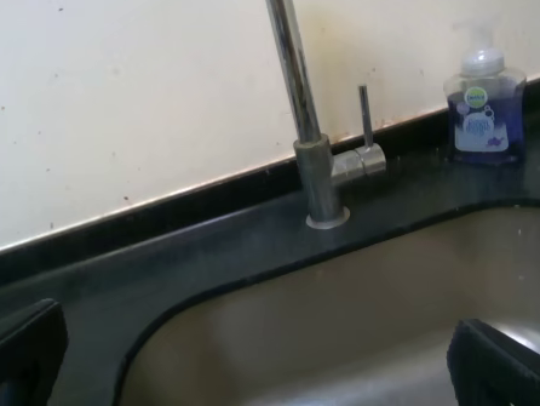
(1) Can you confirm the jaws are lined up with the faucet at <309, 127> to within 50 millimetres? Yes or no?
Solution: No.
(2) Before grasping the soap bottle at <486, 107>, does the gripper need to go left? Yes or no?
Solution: No.
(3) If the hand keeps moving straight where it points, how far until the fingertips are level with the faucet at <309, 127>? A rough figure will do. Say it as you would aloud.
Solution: Two hundred ninety-four millimetres.
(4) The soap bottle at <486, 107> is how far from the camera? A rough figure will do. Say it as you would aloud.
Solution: Four hundred nine millimetres.
